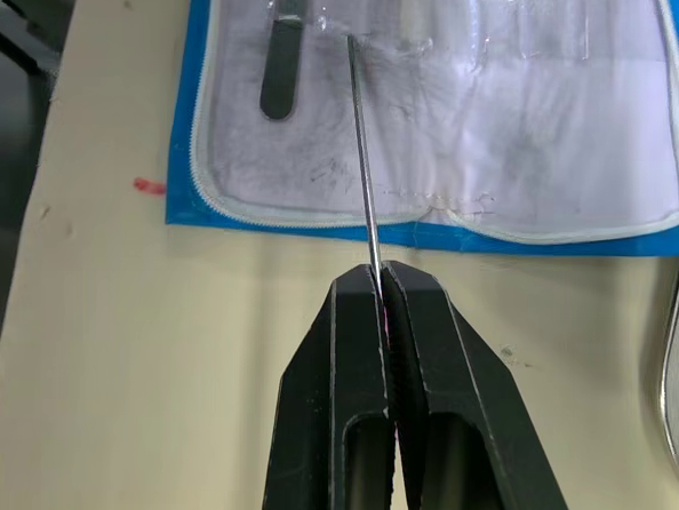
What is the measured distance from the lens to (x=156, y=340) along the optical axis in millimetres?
141

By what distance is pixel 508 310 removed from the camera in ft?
0.556

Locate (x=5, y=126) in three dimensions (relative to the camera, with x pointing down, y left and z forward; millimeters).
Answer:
(-229, 595, 779)

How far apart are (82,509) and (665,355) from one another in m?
0.222

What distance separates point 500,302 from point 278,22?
12.9 centimetres

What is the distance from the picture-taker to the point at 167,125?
0.145 meters

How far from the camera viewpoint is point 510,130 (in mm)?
162

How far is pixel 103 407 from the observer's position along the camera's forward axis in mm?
137

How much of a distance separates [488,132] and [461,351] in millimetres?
118

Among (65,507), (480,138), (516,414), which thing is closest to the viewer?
(516,414)

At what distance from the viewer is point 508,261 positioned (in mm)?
170

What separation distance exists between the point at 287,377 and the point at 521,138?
0.135 metres

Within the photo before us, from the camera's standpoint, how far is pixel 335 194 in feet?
0.494

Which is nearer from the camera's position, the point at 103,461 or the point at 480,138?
the point at 103,461

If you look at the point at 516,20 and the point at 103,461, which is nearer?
the point at 103,461

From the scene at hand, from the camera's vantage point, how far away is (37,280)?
13.4 cm

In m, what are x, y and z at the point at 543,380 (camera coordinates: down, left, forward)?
(0.048, -0.078, 0.172)

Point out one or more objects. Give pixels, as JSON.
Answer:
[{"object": "thin metal rod", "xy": [364, 149]}]
